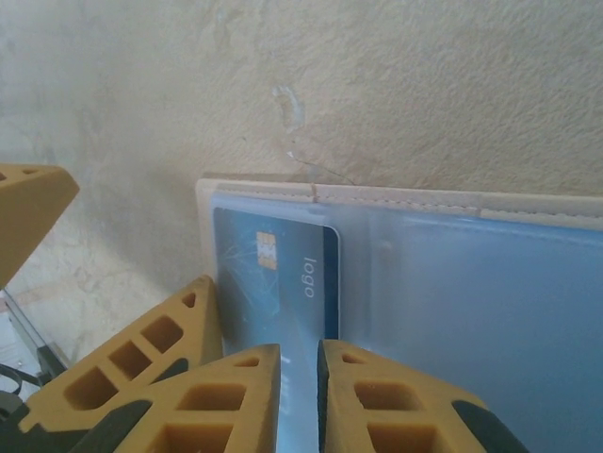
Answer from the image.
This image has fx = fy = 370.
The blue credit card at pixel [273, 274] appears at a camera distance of 4 inches.
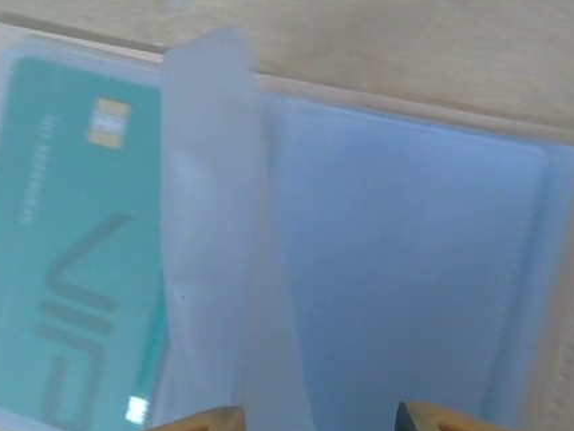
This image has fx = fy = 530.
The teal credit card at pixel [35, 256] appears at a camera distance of 5 inches.
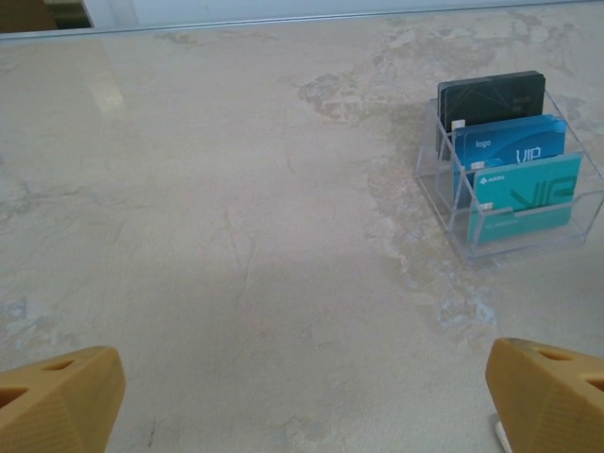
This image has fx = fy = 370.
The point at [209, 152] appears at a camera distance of 13 inches.
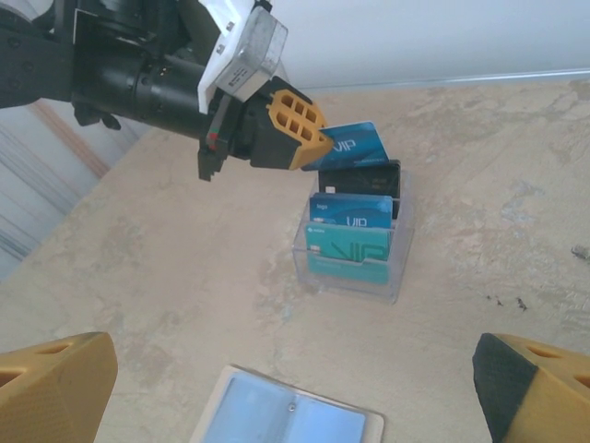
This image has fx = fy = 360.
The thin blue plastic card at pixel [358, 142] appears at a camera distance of 12 inches.
